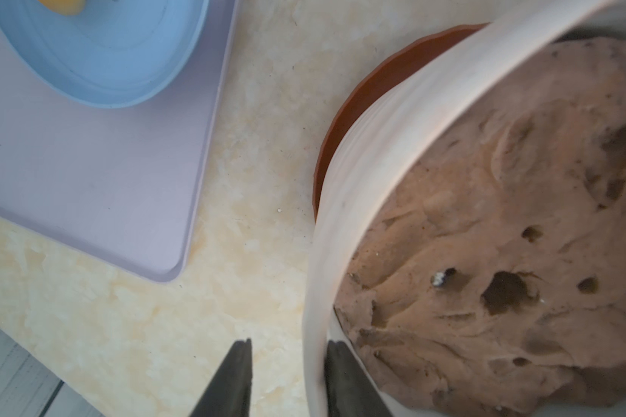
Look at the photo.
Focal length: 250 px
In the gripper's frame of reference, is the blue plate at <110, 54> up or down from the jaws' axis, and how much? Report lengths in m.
up 0.094
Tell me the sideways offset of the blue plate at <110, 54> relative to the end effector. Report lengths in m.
left 0.140
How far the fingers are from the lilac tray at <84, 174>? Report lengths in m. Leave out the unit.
0.264
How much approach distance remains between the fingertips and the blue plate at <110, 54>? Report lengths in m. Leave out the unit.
0.177
